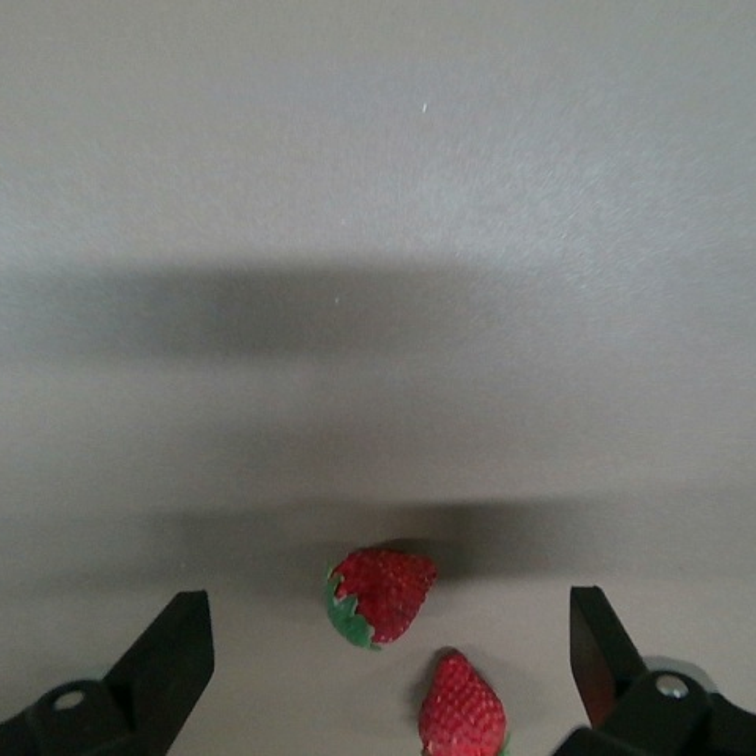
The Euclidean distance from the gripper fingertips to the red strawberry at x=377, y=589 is 3.8 cm.
